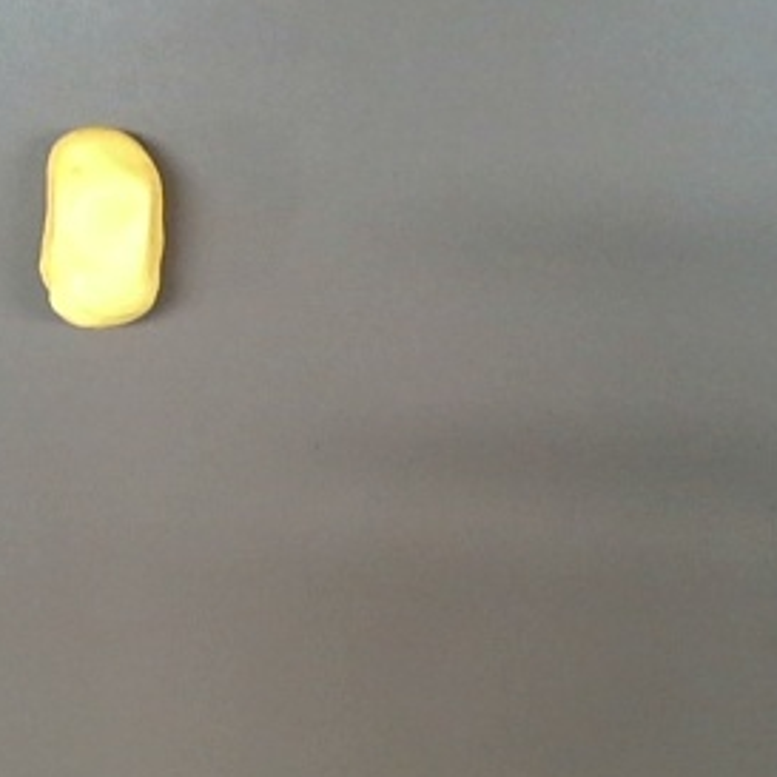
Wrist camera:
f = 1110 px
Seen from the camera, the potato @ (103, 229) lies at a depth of 19.8 in.
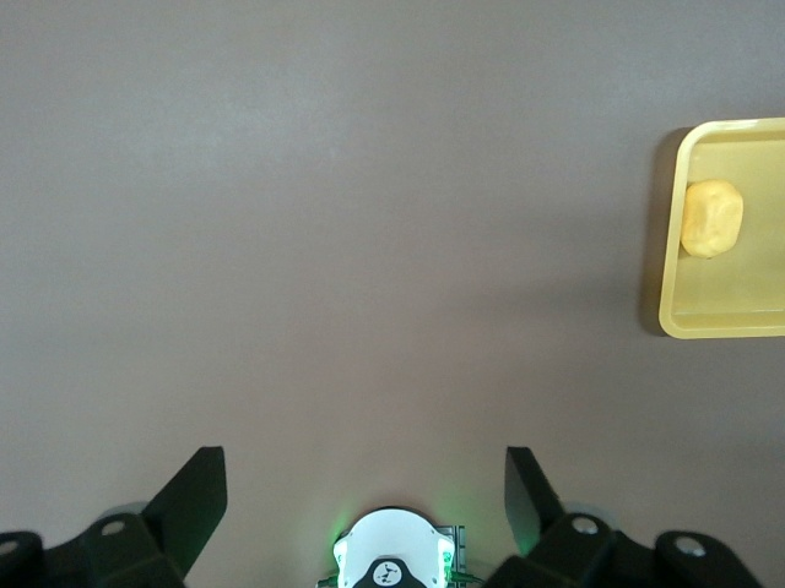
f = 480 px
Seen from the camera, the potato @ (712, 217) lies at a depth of 21.1 in.
